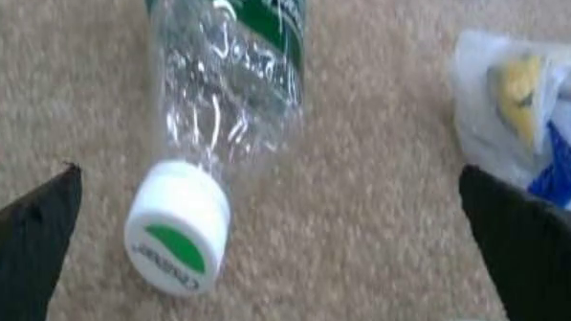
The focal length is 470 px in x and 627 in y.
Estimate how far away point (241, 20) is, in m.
0.20
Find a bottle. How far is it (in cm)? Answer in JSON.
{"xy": [226, 0], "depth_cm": 20.5}
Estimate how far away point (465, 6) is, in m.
0.38
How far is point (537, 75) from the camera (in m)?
0.22
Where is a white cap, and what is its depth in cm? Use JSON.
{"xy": [178, 220], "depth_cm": 14.3}
